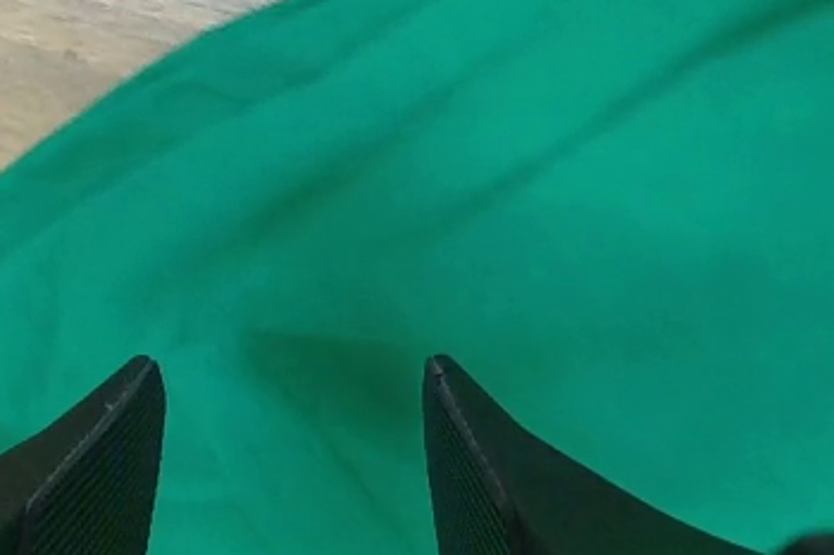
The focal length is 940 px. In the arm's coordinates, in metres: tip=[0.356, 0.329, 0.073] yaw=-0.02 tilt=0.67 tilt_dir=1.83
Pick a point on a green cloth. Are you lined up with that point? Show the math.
Green cloth: pixel (718, 172)
Going straight down, the gripper lands at: (337, 307)
Offset right in the image ≈ 0.070 m
Offset up in the image ≈ 0.027 m
Image right, in the arm's axes = (cos(yaw), sin(yaw)) = (cos(-0.02), sin(-0.02)) = (1.000, -0.020)
Image up, in the arm's axes = (-sin(yaw), cos(yaw)) = (0.020, 1.000)
Move = offset right × image right + offset up × image up = 0.070 × (1.000, -0.020) + 0.027 × (0.020, 1.000) = (0.071, 0.026) m
Target = tip + move = (0.356, 0.329) + (0.071, 0.026) = (0.427, 0.355) m
Distance to move = √(0.071² + 0.026²) = 0.076 m
Lined up (within 0.02 m)? 0.076 ≥ 0.02, so no
